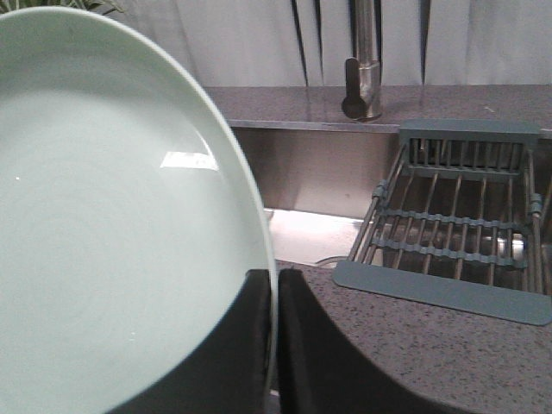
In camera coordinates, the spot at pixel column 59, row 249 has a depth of 0.158 meters.
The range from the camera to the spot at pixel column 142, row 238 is 0.153 meters.
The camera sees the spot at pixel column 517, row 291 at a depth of 0.385 meters.
